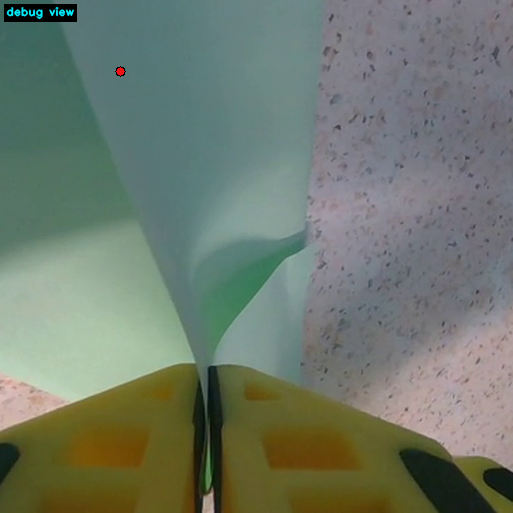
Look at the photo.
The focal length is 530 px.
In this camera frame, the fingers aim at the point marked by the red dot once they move up.
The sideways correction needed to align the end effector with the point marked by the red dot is 0.7 in left.
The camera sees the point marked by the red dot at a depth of 4.1 in.
